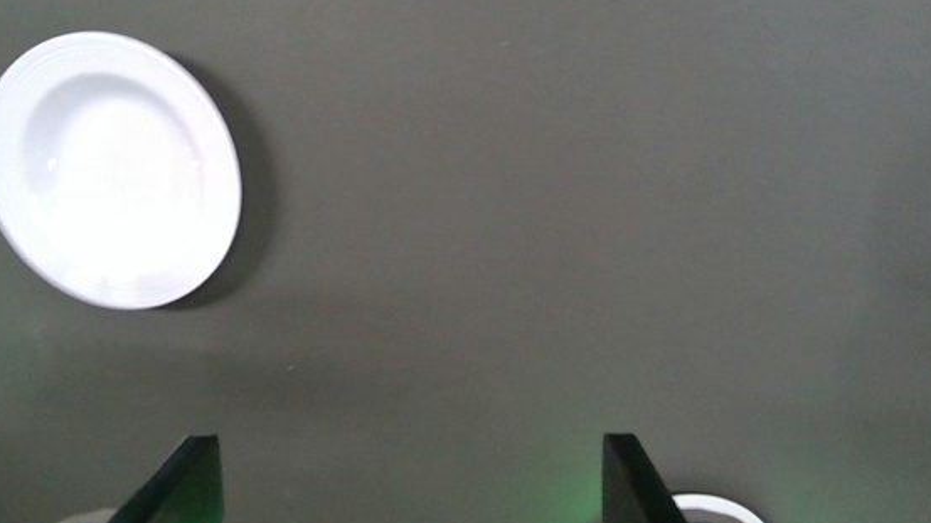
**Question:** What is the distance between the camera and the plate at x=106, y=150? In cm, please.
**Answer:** 52.7 cm.

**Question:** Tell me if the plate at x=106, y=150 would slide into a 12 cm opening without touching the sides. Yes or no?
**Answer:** No.

